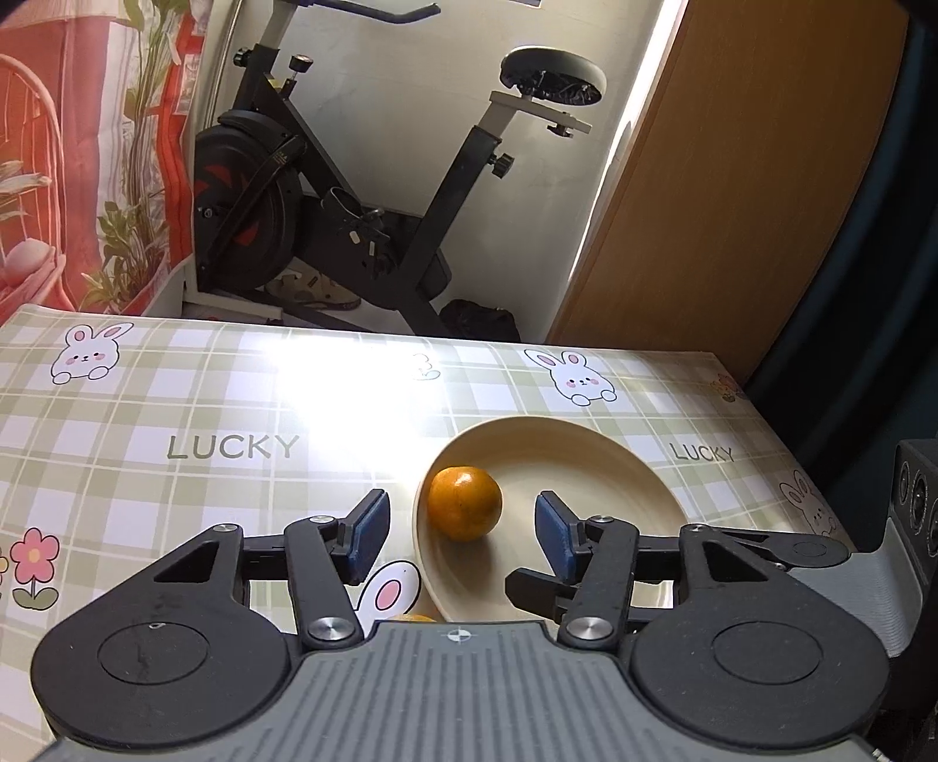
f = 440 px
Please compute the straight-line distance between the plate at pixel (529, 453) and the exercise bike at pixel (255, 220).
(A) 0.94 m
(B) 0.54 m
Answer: (A)
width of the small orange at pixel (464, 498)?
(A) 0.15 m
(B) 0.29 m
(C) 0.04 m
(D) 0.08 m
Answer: (C)
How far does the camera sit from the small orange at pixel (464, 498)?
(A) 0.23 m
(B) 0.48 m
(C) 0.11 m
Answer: (A)
